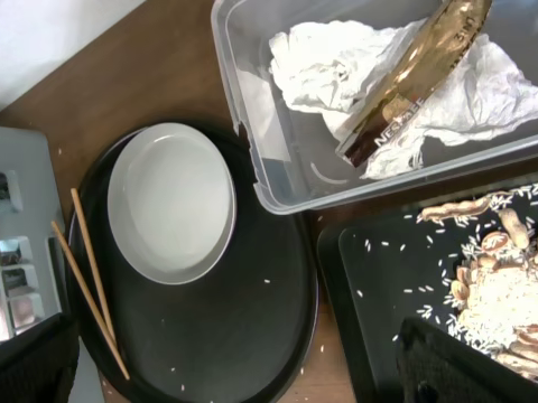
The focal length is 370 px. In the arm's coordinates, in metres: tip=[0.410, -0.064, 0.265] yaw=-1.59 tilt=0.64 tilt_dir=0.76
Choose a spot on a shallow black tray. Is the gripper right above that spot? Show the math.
Shallow black tray: at (214, 334)
Where the gripper would land: (373, 242)
Offset right in the picture ≈ -0.171 m
Offset up in the picture ≈ -0.115 m
Picture right, in the arm's axes = (cos(yaw), sin(yaw)) = (cos(-1.59), sin(-1.59)) = (-0.019, -1.000)
Picture up, in the arm's axes = (-sin(yaw), cos(yaw)) = (1.000, -0.019)
Move = offset right × picture right + offset up × picture up = -0.171 × (-0.019, -1.000) + (-0.115) × (1.000, -0.019) = (-0.112, 0.173) m
New position = tip + move = (0.410, -0.064) + (-0.112, 0.173) = (0.298, 0.109) m
Distance to move = √((-0.112)² + 0.173²) = 0.206 m
Lined up (within 0.02 m)? 0.206 ≥ 0.02, so no
